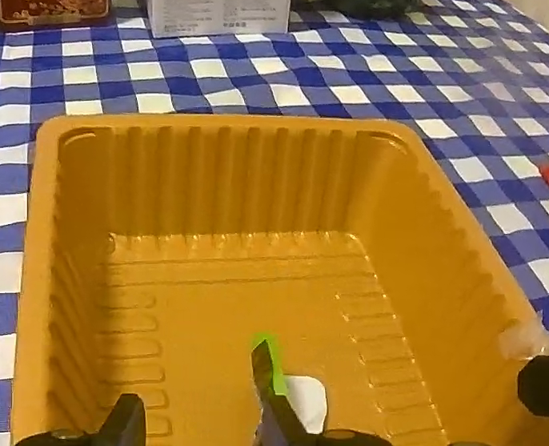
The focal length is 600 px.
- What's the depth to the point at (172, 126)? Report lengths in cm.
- About 30.9cm.
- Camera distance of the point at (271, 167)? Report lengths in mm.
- About 335mm.
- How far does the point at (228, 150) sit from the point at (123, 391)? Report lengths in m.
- About 0.140m.
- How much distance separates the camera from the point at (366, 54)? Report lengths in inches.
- About 22.1in.
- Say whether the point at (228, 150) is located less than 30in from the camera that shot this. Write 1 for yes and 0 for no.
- 1
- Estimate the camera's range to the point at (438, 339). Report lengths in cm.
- About 28.8cm.
